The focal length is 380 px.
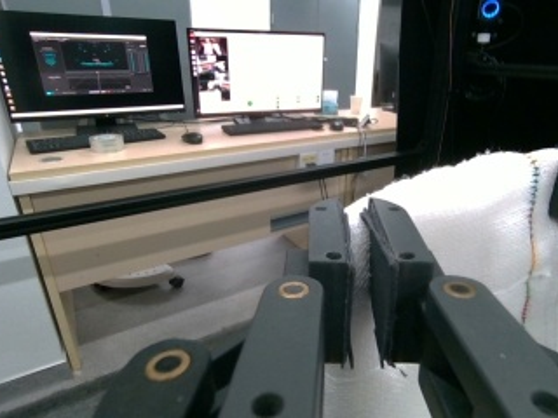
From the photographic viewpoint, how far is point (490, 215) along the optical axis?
13.5 centimetres

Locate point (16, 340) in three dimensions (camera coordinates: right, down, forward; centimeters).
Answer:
(-80.8, 40.9, 125.2)

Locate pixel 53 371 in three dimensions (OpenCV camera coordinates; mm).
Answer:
(-750, 547, 1338)

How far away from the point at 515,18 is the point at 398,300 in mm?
1530

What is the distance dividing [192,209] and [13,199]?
51.9 cm

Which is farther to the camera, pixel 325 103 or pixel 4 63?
pixel 325 103

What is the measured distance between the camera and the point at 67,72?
1.43 meters

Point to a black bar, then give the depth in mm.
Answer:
(164, 201), 1001 mm

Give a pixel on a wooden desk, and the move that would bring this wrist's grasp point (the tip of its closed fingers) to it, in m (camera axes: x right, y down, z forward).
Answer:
(164,161), offset (-0.389, -0.164, 1.164)

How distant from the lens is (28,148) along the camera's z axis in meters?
1.29

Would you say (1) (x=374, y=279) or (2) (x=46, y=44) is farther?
(2) (x=46, y=44)

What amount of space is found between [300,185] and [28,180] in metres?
0.93

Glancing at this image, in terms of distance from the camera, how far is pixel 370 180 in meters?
1.74

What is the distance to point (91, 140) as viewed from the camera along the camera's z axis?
128.6 centimetres

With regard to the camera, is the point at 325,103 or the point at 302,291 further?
the point at 325,103

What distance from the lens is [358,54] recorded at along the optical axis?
268.3 cm

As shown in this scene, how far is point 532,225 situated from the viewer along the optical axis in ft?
0.48

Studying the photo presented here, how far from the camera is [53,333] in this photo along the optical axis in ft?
4.25

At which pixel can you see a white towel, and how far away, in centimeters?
(478, 227), 13.2 centimeters

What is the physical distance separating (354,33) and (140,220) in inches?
80.92
